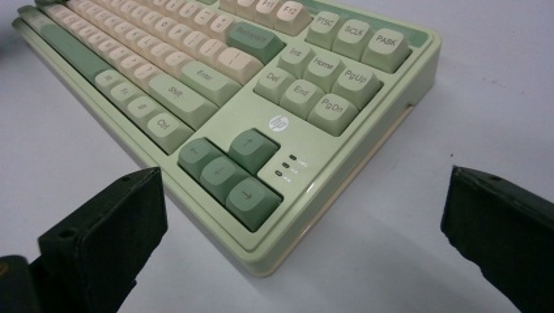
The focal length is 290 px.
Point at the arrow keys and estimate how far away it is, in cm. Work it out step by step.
Pixel: (225, 170)
Edge pixels: (209, 191), (234, 163)
Size in pixels = √((234 - 209)² + (191 - 163)²) = 38 px
Physical size ≈ 1.7 cm
Distance = focal length · physical size / size in pixels = 290 · 1.7 / 38 = 13.0 cm
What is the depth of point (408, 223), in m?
0.127
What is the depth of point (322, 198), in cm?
12.6
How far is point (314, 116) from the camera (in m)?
0.134
